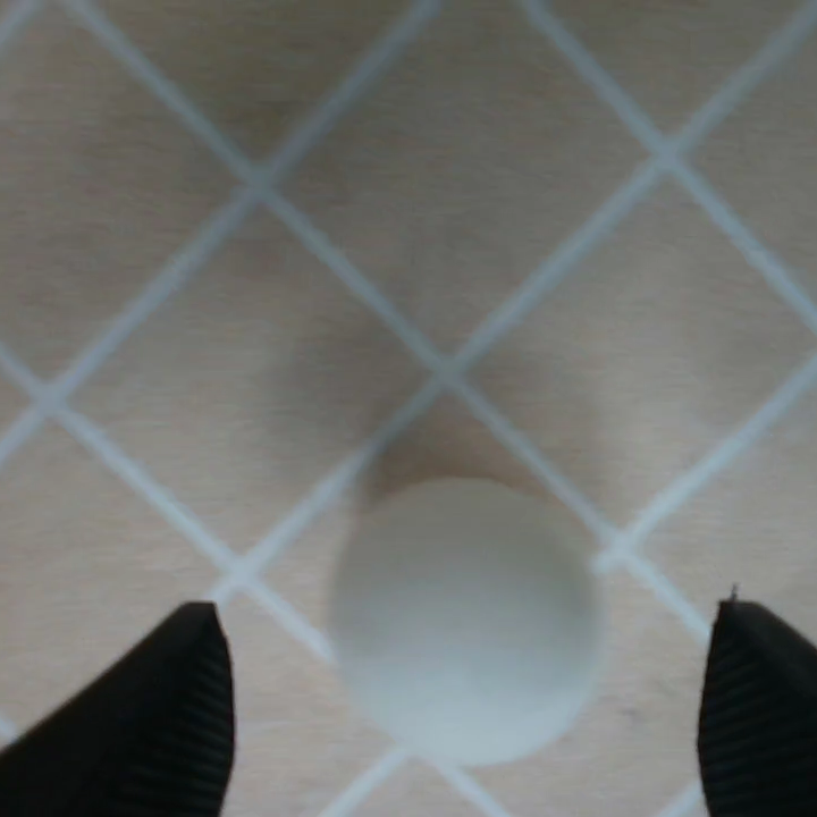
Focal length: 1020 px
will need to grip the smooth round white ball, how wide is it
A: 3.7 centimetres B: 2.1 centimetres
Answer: A: 3.7 centimetres
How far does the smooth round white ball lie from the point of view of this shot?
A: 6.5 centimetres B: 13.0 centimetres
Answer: B: 13.0 centimetres
